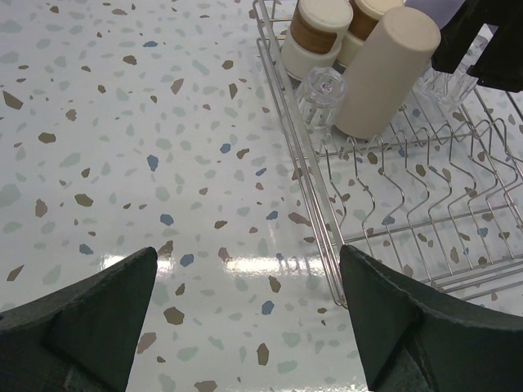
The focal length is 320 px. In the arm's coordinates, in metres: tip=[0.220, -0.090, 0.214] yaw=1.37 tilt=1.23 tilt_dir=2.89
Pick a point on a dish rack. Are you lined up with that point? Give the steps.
Dish rack: at (422, 195)
Where the gripper would land if it went straight down: (228, 293)
Offset right in the image ≈ 0.251 m
Offset up in the image ≈ 0.130 m
Image right, in the arm's axes = (cos(yaw), sin(yaw)) = (cos(1.37), sin(1.37)) = (0.199, 0.980)
Image up, in the arm's axes = (-sin(yaw), cos(yaw)) = (-0.980, 0.199)
Move = offset right × image right + offset up × image up = 0.251 × (0.199, 0.980) + 0.130 × (-0.980, 0.199) = (-0.077, 0.272) m
New position = tip + move = (0.220, -0.090) + (-0.077, 0.272) = (0.143, 0.182) m
Length of the move = √((-0.077)² + 0.272²) = 0.283 m
Lined up (within 0.02 m)? 0.283 ≥ 0.02, so no
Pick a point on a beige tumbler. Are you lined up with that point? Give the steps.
Beige tumbler: at (395, 55)
Where the gripper would land if it went straight down: (228, 293)
Offset right in the image ≈ 0.143 m
Offset up in the image ≈ 0.209 m
Image right, in the arm's axes = (cos(yaw), sin(yaw)) = (cos(1.37), sin(1.37)) = (0.199, 0.980)
Image up, in the arm's axes = (-sin(yaw), cos(yaw)) = (-0.980, 0.199)
Move = offset right × image right + offset up × image up = 0.143 × (0.199, 0.980) + 0.209 × (-0.980, 0.199) = (-0.176, 0.182) m
New position = tip + move = (0.220, -0.090) + (-0.176, 0.182) = (0.044, 0.092) m
Length of the move = √((-0.176)² + 0.182²) = 0.253 m
Lined up (within 0.02 m)? 0.253 ≥ 0.02, so no
